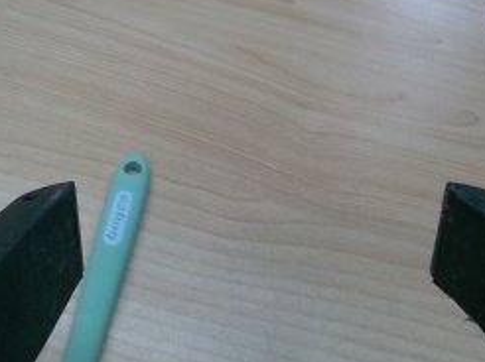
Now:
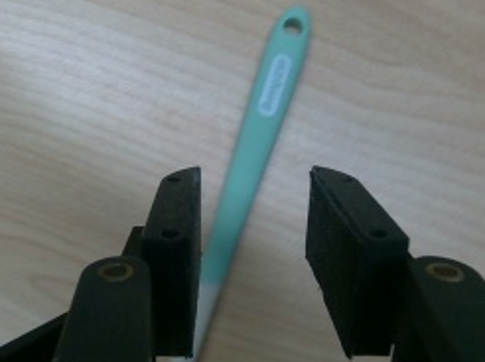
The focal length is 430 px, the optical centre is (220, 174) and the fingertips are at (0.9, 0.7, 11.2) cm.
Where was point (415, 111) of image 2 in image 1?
[277, 238]
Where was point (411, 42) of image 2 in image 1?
[262, 182]
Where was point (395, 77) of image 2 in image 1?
[254, 211]
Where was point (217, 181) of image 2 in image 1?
[70, 319]
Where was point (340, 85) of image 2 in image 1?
[205, 221]
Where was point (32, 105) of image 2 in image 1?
out of view
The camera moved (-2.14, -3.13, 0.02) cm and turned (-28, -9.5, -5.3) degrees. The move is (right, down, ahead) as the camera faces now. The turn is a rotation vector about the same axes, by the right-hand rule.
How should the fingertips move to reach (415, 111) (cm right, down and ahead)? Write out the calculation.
Match in image 1: (277, 238)
Lens distortion: small
Corrected for the turn = (277, 238) rotated by (28, 9.5, 5.3) degrees = (361, 29)
Shift in y = 29 - 111 = -82 px
Pixels from centre = 29 - 174 = -145 px
Depth = (focal length · move down - pixels from centre · move ahead) / shift = (430 · (-3.13) - (-145) · 0.02) / (-82) = (-1345.9 - (-2.9)) / (-82) = -1343 / (-82) = 16.4 cm
Right of the camera = (x - centre x) · depth / focal length = (415 - 220) · 16.4 / 430 = 7.4 cm
Down from the camera = (y - centre y) · depth / focal length = (111 - 174) · 16.4 / 430 = -2.4 cm
Offset = (right, down, depth) - fingertips = (7.4, -2.4, 16.4) - (0.9, 0.7, 11.2) = (6.5, -3.1, 5.2) cm
Would the fingertips close on that exact spot? no
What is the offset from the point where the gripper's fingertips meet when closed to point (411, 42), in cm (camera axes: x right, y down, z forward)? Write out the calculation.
Match in image 1: (262, 182)
Lens distortion: small
Corrected for the turn = (262, 182) rotated by (28, 9.5, 5.3) degrees = (357, -40)
Shift in y = -40 - 42 = -82 px
Pixels from centre = -40 - 174 = -214 px
Depth = (focal length · move down - pixels from centre · move ahead) / shift = (430 · (-3.13) - (-214) · 0.02) / (-82) = (-1345.9 - (-4.28)) / (-82) = -1341.62 / (-82) = 16.4 cm
Right of the camera = (x - centre x) · depth / focal length = (411 - 220) · 16.4 / 430 = 7.3 cm
Down from the camera = (y - centre y) · depth / focal length = (42 - 174) · 16.4 / 430 = -5.0 cm
Offset = (right, down, depth) - fingertips = (7.3, -5.0, 16.4) - (0.9, 0.7, 11.2) = (6.4, -5.7, 5.2) cm
Would the fingertips close on that exact spot? no
